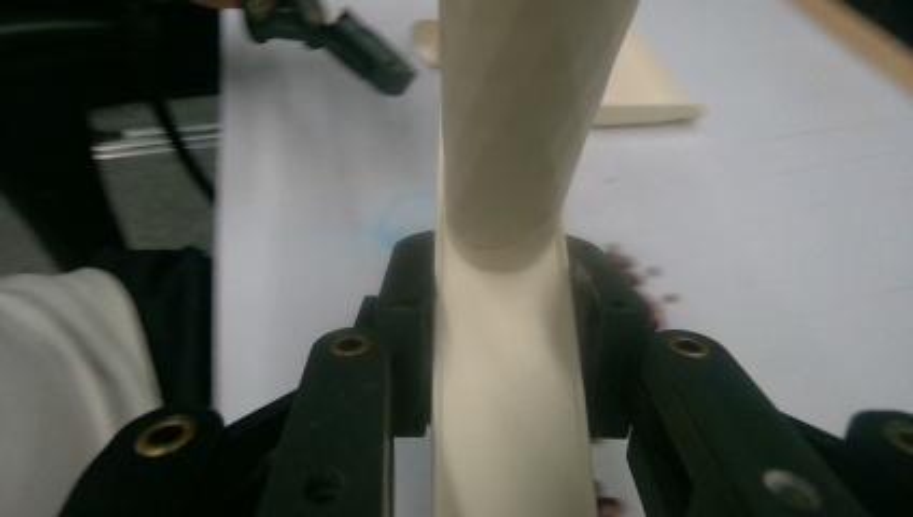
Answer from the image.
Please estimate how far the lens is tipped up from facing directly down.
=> 35 degrees
